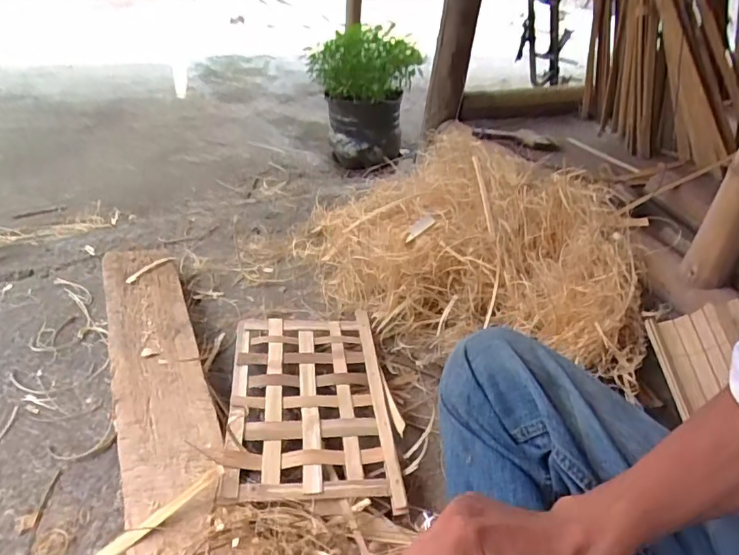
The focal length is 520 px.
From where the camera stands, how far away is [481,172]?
3.550ft

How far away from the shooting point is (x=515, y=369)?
482 millimetres

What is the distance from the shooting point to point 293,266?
3.466 feet

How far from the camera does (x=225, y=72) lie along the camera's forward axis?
226.2cm

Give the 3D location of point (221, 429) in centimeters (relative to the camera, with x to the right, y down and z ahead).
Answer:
(-19.4, 19.9, 67.5)

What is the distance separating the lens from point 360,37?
1.419 meters

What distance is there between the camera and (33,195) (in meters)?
1.375

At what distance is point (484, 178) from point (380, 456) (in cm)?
61.5

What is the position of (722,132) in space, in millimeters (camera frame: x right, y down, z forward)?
(829, -341, 1216)

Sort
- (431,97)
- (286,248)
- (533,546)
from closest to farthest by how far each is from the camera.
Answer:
(533,546) < (286,248) < (431,97)

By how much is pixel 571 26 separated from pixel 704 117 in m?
0.452

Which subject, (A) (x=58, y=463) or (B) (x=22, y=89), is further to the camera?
(B) (x=22, y=89)

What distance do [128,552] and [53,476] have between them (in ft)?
0.661

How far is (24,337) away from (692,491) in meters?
0.935

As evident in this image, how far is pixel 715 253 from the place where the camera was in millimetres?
772

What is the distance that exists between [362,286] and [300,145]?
0.951m

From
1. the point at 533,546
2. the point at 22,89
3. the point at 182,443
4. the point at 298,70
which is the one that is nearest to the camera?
the point at 533,546

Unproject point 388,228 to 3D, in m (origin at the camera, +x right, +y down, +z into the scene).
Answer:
(0.038, -0.099, 1.046)

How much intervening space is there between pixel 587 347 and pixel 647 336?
12.4 centimetres

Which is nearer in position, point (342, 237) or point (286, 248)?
point (342, 237)

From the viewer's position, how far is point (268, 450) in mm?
675

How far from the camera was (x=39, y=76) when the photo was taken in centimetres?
201.8

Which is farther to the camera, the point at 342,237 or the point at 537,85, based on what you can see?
the point at 537,85
